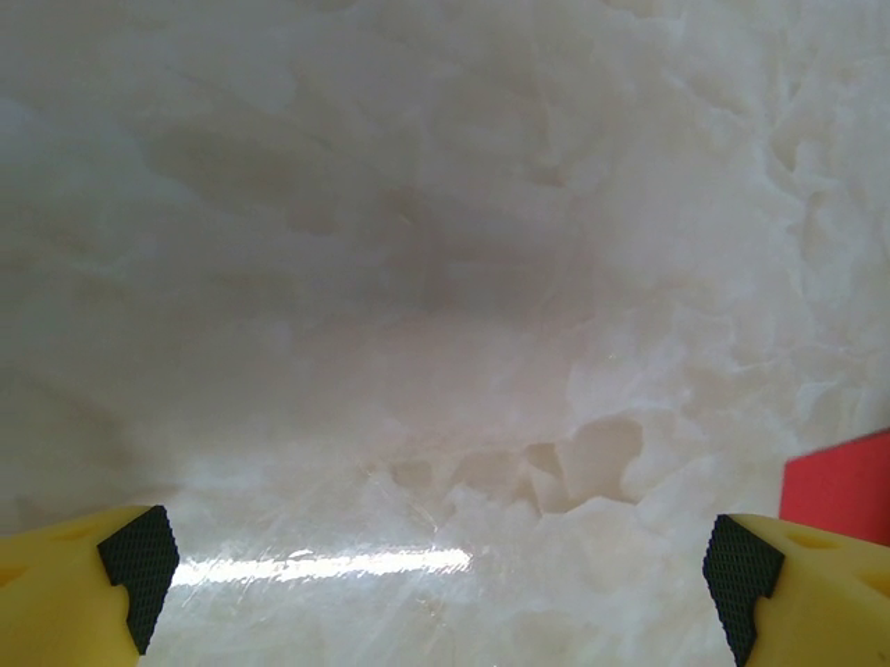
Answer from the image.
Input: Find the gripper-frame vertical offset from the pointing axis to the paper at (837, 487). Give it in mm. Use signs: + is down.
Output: 69
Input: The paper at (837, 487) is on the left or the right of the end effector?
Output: right
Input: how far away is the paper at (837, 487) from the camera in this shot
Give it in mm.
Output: 205
